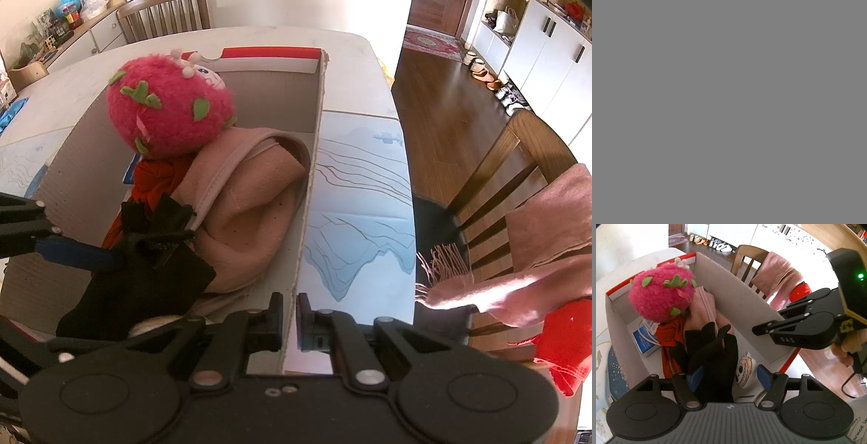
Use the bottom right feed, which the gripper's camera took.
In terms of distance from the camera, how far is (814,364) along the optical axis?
48.68 inches

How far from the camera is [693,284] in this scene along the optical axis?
0.526ft

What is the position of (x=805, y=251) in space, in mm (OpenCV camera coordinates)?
(927, -1058, 1083)

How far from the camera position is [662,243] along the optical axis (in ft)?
2.776

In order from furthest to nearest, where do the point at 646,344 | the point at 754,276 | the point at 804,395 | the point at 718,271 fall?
the point at 754,276 → the point at 718,271 → the point at 646,344 → the point at 804,395

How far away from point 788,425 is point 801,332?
0.092m

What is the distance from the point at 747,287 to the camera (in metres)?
0.194

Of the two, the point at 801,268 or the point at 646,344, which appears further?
the point at 801,268

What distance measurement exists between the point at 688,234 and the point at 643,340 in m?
3.029

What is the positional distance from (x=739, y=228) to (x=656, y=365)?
7.055 feet

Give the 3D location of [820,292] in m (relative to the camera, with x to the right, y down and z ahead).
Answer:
(0.135, -0.067, 0.146)

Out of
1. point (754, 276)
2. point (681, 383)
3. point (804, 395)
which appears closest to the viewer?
point (804, 395)

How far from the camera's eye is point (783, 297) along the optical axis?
0.534 metres

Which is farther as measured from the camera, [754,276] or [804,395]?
[754,276]

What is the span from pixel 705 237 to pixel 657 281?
8.832 feet

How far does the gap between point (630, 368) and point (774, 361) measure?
243mm

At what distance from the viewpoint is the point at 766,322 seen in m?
0.203

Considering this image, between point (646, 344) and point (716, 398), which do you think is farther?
point (646, 344)

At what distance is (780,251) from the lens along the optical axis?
52.36 inches

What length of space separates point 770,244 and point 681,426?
193.8 cm

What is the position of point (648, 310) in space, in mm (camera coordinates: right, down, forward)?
(-99, -32, 129)

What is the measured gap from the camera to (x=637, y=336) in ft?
0.622

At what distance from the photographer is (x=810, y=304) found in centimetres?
14.2
